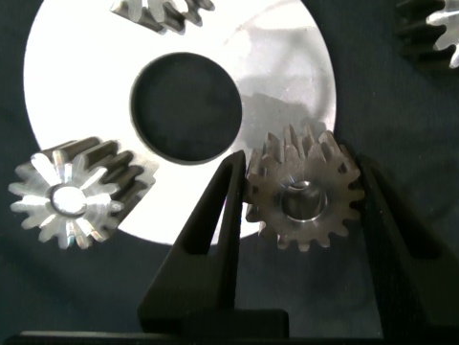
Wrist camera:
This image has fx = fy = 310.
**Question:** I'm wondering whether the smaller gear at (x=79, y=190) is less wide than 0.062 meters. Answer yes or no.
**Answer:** Yes.

